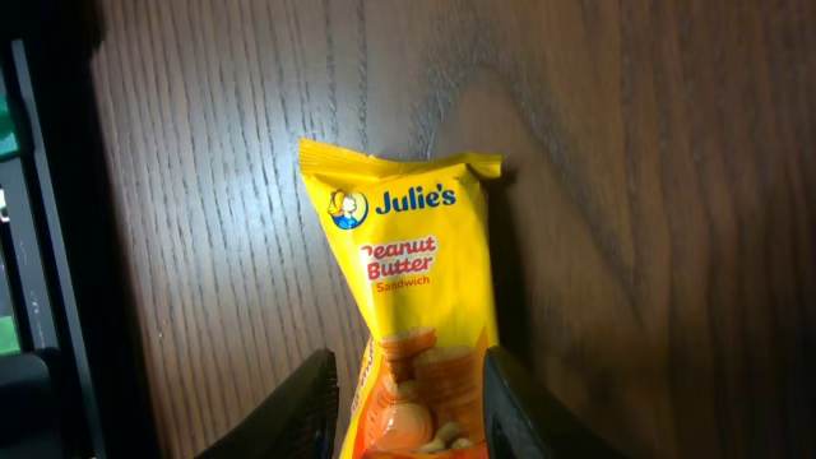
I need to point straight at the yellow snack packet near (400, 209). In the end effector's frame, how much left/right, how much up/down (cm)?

left 0.1 and up 2.6

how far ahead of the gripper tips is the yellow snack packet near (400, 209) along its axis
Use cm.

4.0

